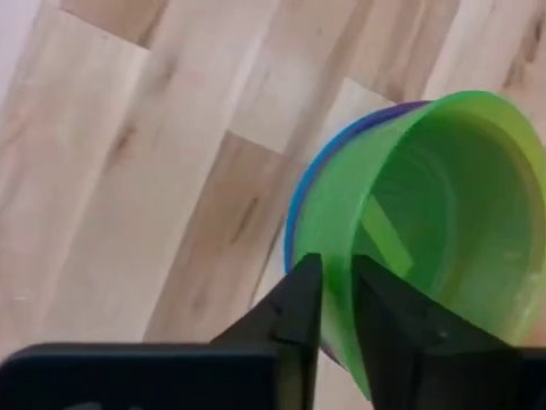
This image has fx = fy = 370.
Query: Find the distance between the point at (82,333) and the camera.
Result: 0.179 m.
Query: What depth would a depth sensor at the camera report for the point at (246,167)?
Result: 0.184 m.
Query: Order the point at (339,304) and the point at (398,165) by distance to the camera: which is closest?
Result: The point at (339,304).
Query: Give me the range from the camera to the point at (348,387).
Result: 0.204 m.
